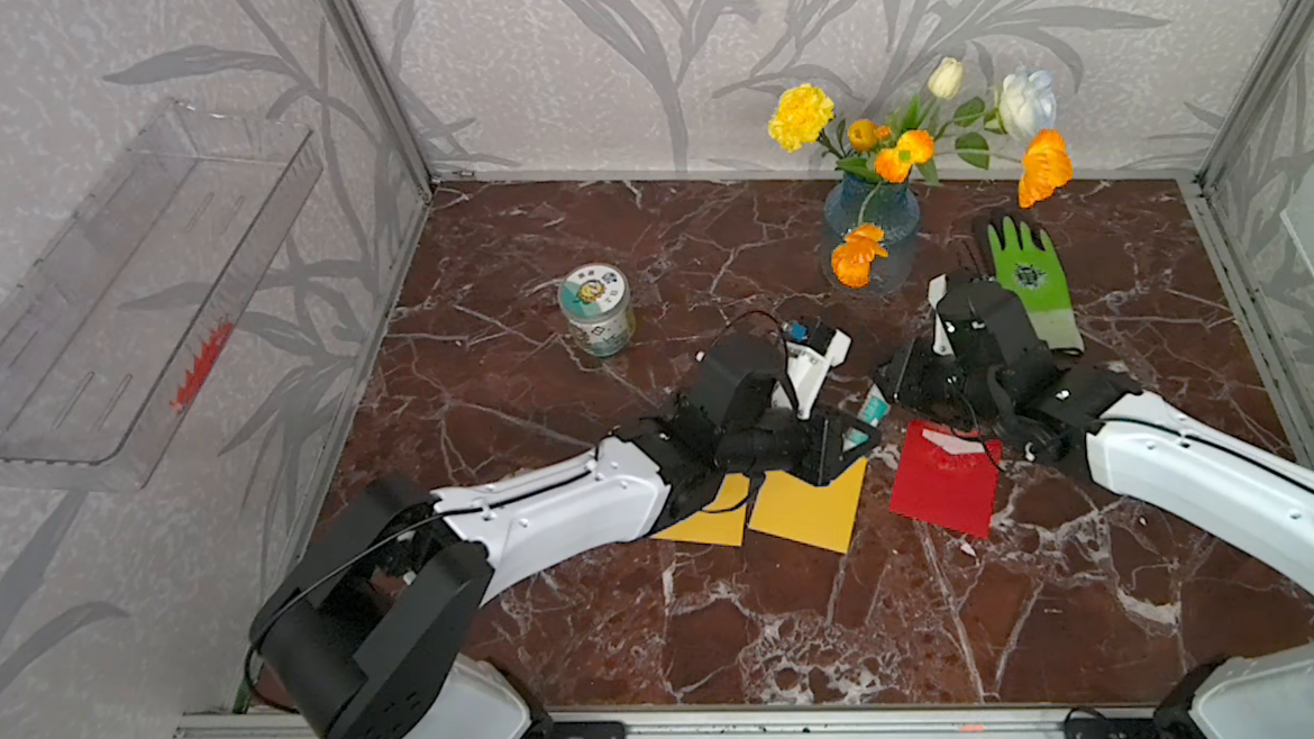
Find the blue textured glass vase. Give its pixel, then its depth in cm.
(892, 207), 101.4 cm
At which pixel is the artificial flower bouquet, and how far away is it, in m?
(1022, 124), 0.832 m
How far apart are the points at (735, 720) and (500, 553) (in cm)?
43.0
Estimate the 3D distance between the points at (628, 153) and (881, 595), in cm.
71.9
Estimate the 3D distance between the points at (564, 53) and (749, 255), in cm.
36.9
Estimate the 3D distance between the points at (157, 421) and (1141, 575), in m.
0.905
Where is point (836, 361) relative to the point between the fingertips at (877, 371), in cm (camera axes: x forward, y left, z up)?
-7.6, 4.8, 2.1
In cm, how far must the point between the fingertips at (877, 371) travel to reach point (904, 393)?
10.9
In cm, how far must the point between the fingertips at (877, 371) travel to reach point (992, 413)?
19.2
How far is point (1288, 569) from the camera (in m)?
0.489
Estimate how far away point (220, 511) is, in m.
0.837
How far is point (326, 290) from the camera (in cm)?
103.4
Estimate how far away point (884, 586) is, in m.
0.858
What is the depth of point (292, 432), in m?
0.956
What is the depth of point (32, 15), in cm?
63.0
